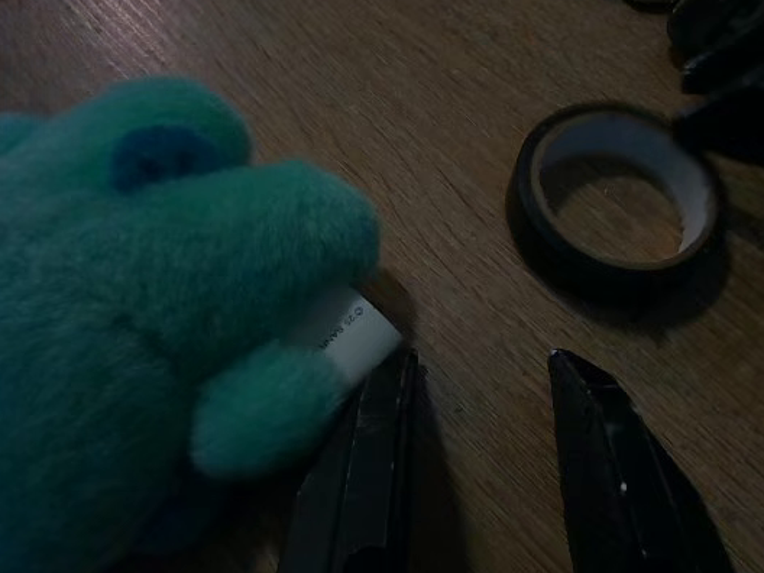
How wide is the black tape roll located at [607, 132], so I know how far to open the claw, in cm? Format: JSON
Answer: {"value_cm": 4.6}
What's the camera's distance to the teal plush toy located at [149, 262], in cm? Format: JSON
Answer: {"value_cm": 7.9}
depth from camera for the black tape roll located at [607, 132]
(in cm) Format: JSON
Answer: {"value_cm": 14.0}
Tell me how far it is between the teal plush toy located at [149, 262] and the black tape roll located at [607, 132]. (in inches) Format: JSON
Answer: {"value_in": 4.2}
